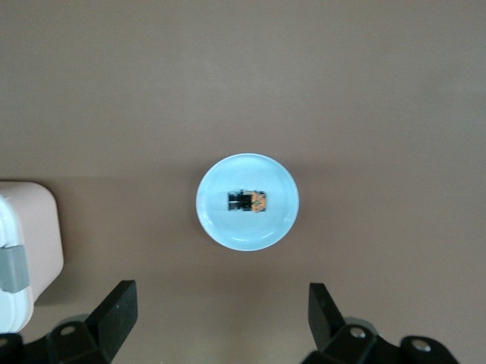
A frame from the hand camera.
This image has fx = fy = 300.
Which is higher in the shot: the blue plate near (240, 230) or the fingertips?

In the shot, the blue plate near (240, 230) appears higher than the fingertips.

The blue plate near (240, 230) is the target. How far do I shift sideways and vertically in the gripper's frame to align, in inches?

It's 0.2 inches to the right and 3.0 inches down.

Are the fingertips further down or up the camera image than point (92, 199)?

The fingertips are further down in the camera image.

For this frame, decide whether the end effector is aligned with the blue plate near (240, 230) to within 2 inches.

nope

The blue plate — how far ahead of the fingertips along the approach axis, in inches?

Still 15.4 inches.

